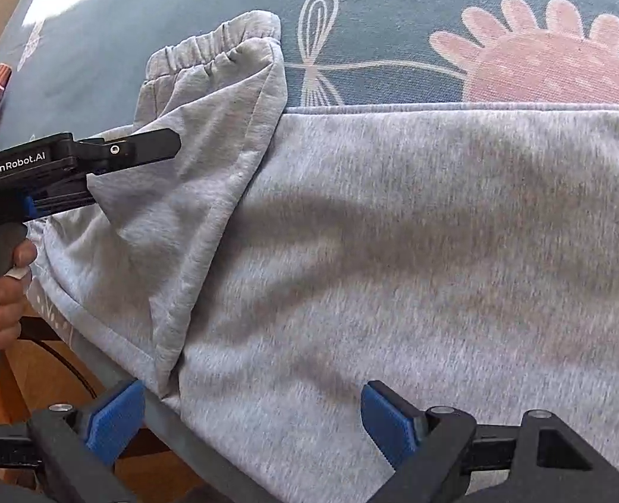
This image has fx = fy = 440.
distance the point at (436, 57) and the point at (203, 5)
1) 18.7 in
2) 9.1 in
2
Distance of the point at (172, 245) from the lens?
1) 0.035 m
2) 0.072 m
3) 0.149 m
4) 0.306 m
4
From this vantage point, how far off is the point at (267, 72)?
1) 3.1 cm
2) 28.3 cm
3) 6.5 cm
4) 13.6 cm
2
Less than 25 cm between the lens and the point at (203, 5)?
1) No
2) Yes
1
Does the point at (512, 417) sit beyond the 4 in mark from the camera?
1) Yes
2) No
1
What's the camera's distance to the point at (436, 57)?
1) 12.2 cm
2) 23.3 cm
2
